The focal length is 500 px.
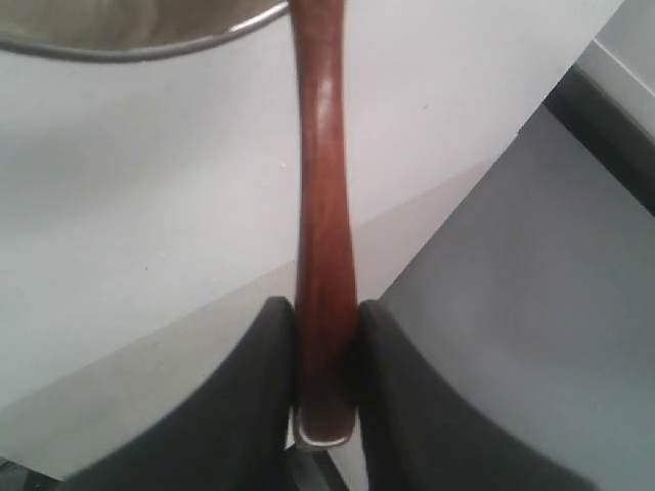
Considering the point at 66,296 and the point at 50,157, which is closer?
the point at 50,157

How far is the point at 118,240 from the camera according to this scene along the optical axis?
297 millimetres

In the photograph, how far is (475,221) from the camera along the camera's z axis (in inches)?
42.49

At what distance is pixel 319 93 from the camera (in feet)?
0.331

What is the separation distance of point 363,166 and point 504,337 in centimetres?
77.8

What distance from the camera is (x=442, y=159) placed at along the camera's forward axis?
54.6cm

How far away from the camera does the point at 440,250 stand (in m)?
1.139

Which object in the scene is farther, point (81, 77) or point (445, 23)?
point (445, 23)

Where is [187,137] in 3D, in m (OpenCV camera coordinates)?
(-0.071, -0.044, 0.259)

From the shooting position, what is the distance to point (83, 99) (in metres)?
0.202

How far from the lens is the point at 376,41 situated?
292 mm

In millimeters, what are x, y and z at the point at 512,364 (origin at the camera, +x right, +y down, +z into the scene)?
(388, 294, 1060)

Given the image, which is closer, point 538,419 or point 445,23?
point 445,23

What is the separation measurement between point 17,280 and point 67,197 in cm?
6.6

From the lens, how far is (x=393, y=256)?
81.4 centimetres

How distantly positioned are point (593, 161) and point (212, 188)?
0.836 m

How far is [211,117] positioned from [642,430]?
100.8 cm

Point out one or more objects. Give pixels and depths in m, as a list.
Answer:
- reddish-brown spoon (319,153): 0.102 m
